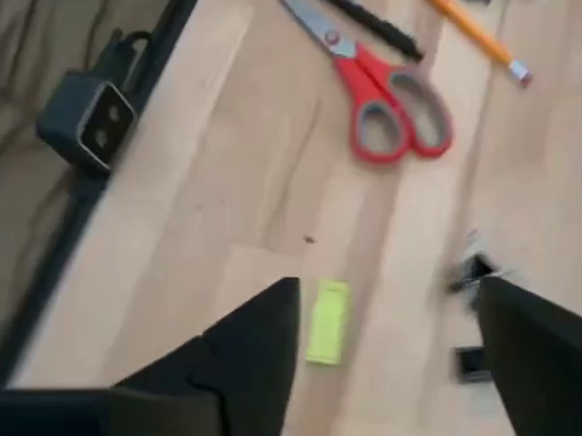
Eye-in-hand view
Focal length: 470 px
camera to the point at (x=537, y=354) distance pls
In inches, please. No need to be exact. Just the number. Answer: 3
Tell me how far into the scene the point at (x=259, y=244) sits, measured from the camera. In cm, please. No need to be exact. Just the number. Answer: 30
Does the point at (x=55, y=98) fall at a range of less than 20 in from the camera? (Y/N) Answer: Y
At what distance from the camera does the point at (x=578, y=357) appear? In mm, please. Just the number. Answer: 62
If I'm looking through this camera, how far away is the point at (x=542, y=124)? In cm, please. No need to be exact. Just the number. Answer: 32
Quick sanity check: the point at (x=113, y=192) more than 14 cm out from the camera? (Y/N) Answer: Y
